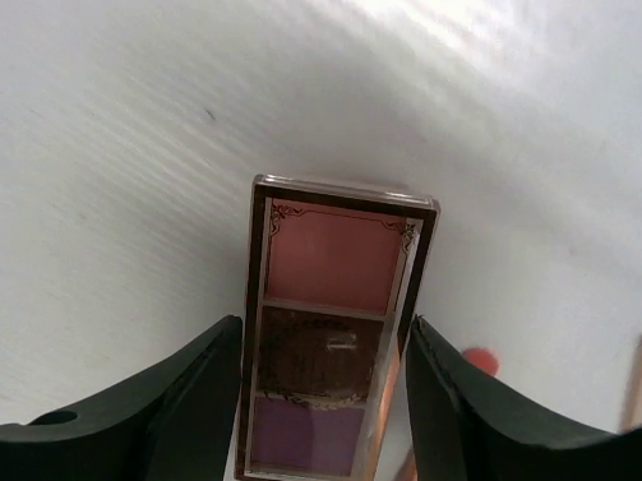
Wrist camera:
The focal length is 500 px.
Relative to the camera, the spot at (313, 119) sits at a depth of 14.7 cm.
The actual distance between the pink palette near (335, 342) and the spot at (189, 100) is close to 8.1 cm.
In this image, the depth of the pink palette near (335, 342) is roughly 14.2 cm.
